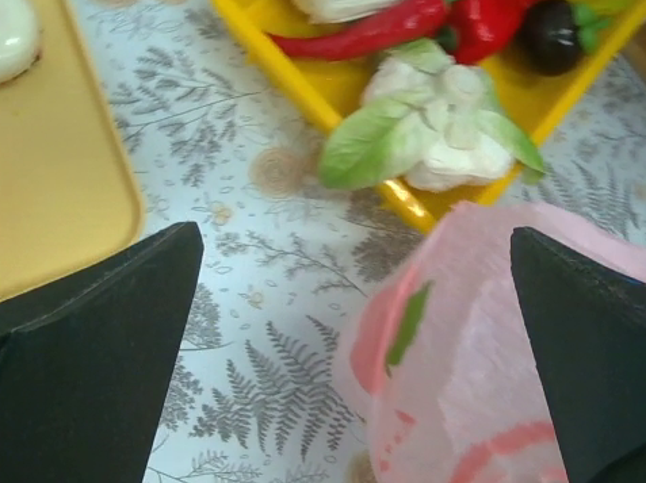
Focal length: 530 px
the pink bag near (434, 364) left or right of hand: Right
